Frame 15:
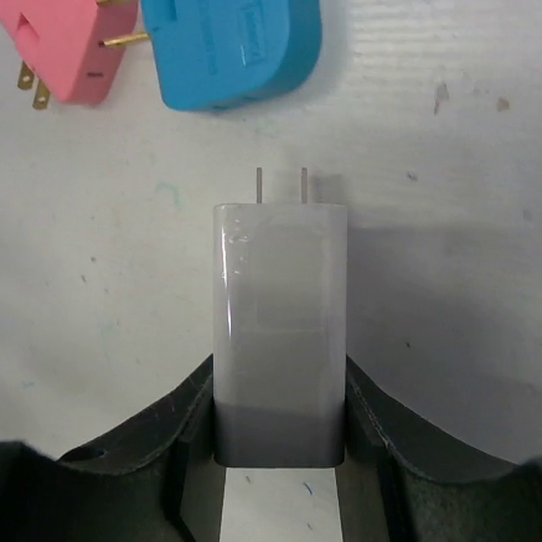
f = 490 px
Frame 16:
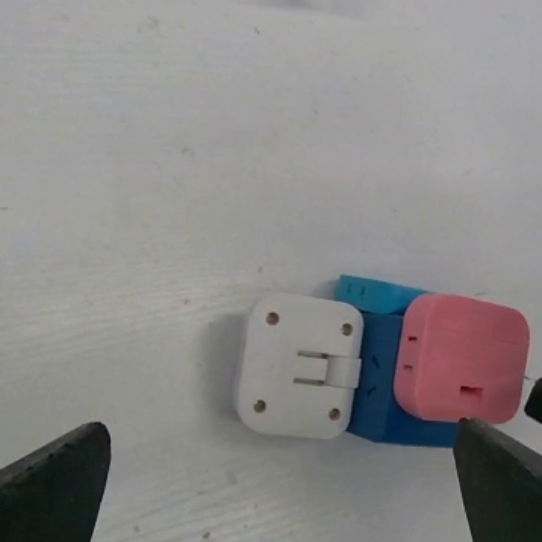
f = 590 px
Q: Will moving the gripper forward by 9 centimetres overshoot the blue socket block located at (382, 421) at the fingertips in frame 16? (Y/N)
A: Y.
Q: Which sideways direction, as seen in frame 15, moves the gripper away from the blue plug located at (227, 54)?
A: Right.
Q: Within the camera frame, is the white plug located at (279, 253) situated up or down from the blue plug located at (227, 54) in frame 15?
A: Down.
